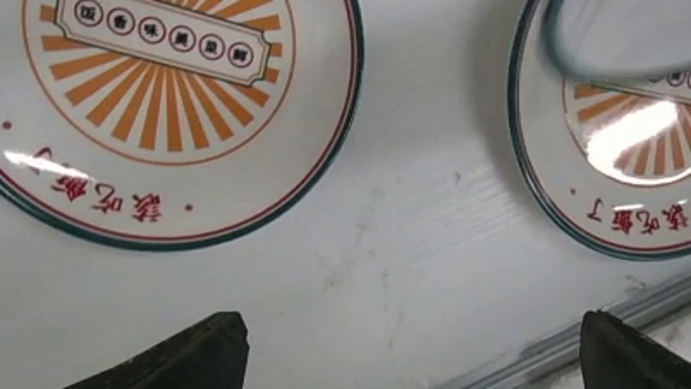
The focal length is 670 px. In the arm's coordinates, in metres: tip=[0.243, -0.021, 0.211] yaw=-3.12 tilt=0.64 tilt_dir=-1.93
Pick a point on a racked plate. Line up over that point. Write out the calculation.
Racked plate: at (133, 19)
Going straight down, the gripper lands at: (316, 171)
Gap right in the image ≈ -0.075 m
Gap up in the image ≈ 0.071 m
Image right, in the arm's axes = (cos(yaw), sin(yaw)) = (cos(-3.12), sin(-3.12)) = (-1.000, -0.022)
Image up, in the arm's axes = (-sin(yaw), cos(yaw)) = (0.022, -1.000)
Move = gap right * image right + gap up * image up = -0.075 * (-1.000, -0.022) + 0.071 * (0.022, -1.000) = (0.077, -0.069) m
Goal = tip + move = (0.243, -0.021) + (0.077, -0.069) = (0.320, -0.090) m
Distance to move = sqrt(0.077^2 + (-0.069)^2) = 0.103 m
Lined up before the move (within 0.02 m)? 0.103 >= 0.02, so no
